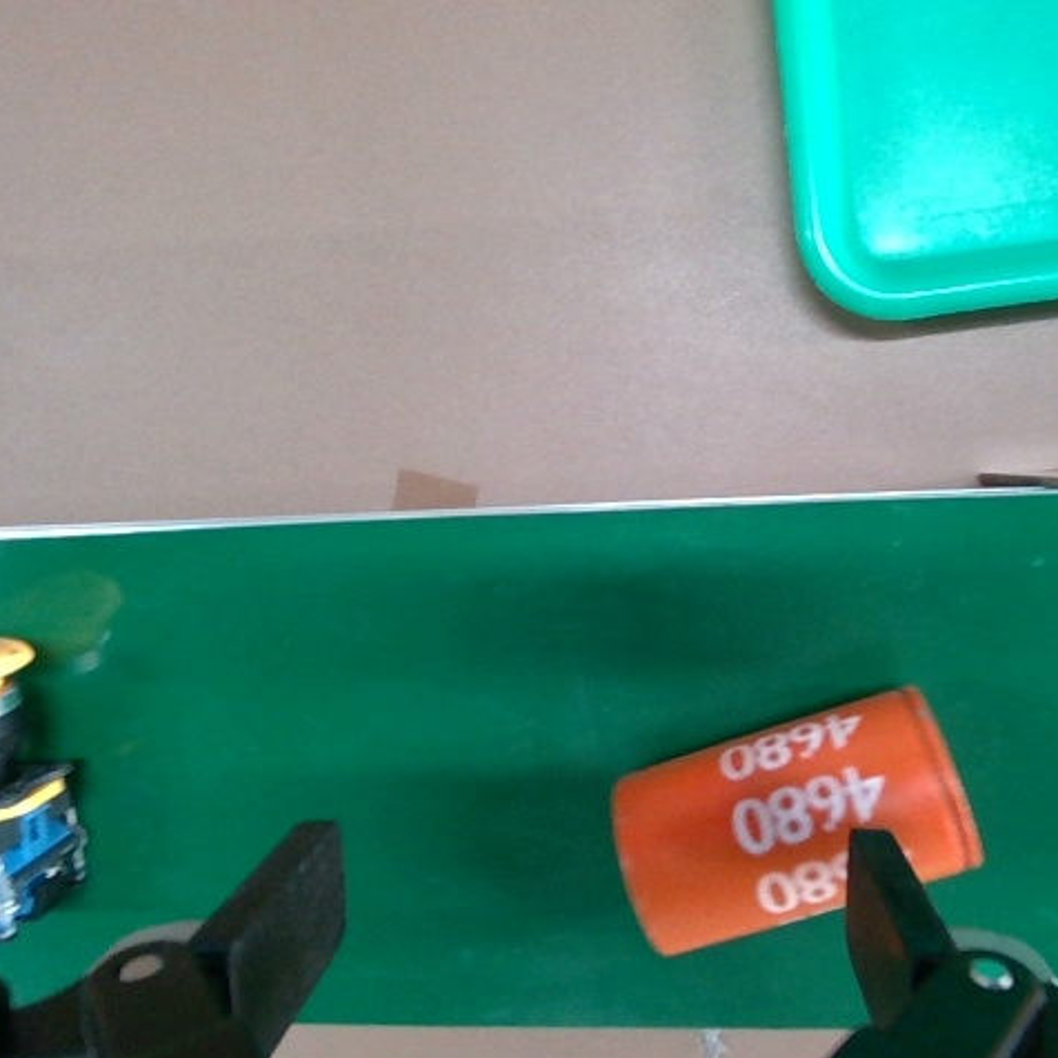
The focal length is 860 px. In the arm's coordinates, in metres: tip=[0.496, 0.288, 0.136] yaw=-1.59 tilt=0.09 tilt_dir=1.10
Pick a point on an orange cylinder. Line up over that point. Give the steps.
Orange cylinder: at (730, 832)
Where the gripper would land: (639, 736)
Gap right in the image ≈ 0.024 m
Gap up in the image ≈ -0.014 m
Image right, in the arm's axes = (cos(yaw), sin(yaw)) = (cos(-1.59), sin(-1.59)) = (-0.019, -1.000)
Image up, in the arm's axes = (-sin(yaw), cos(yaw)) = (1.000, -0.019)
Move = gap right × image right + gap up × image up = 0.024 × (-0.019, -1.000) + (-0.014) × (1.000, -0.019) = (-0.014, -0.024) m
Target = tip + move = (0.496, 0.288) + (-0.014, -0.024) = (0.482, 0.264) m
Distance to move = √((-0.014)² + (-0.024)²) = 0.028 m
Lined up before moving (within 0.02 m)? 0.028 ≥ 0.02, so no
